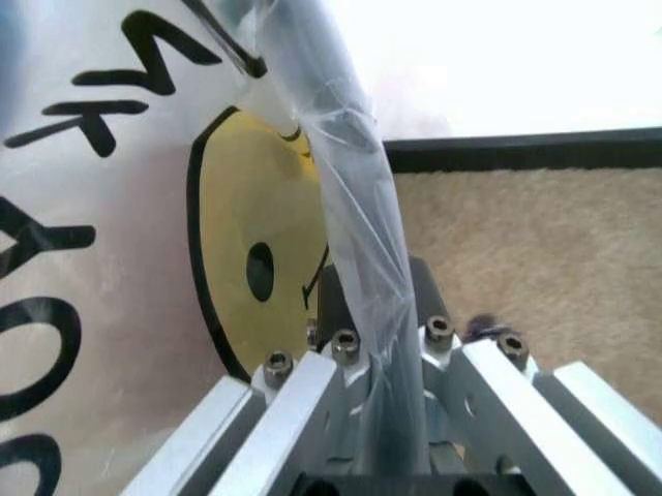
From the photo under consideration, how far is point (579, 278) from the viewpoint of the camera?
39.5 centimetres

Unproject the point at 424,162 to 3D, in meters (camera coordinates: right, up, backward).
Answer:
(0.134, 0.091, -0.464)

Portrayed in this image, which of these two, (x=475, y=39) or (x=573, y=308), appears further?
(x=573, y=308)

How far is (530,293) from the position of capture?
15.85 inches

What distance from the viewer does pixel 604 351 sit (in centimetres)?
36.7

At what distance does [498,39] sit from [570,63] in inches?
3.07

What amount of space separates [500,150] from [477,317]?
0.537 feet

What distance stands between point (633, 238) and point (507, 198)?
14.0 cm

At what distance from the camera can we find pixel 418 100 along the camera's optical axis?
391mm

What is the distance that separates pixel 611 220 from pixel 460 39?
0.860ft

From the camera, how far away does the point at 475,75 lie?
35.6cm

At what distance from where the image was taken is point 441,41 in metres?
0.33

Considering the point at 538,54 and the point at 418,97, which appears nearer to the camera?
the point at 538,54

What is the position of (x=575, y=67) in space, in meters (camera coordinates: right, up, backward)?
(0.248, 0.138, -0.333)

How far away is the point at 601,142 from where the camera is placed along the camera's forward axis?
0.40 m

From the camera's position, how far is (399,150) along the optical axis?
455 mm

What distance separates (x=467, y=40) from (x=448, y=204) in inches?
6.73

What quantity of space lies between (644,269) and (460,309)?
8.12 inches

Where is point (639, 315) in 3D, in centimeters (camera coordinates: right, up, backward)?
(34.7, -5.4, -37.0)

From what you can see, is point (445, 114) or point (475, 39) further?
point (445, 114)

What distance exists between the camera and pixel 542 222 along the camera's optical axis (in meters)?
0.42
